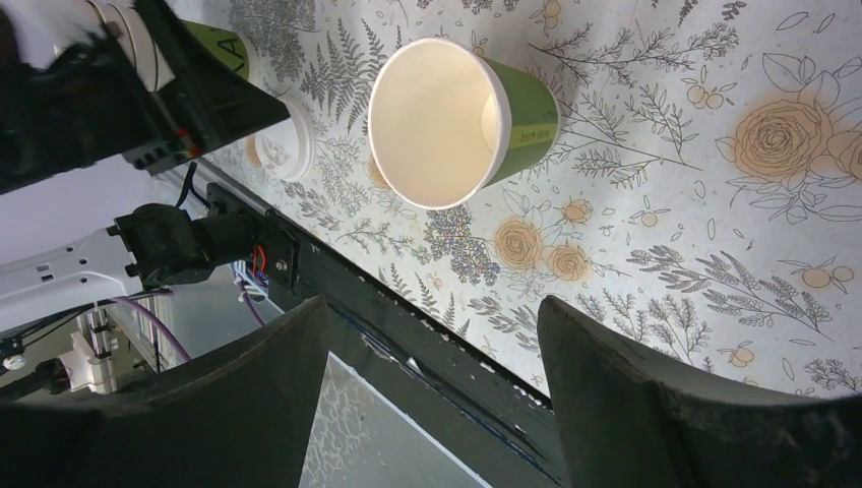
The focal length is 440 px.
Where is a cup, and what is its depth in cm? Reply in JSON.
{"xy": [465, 124], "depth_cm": 30.6}
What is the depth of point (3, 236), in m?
0.63
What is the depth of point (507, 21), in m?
0.30
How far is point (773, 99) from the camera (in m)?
0.23
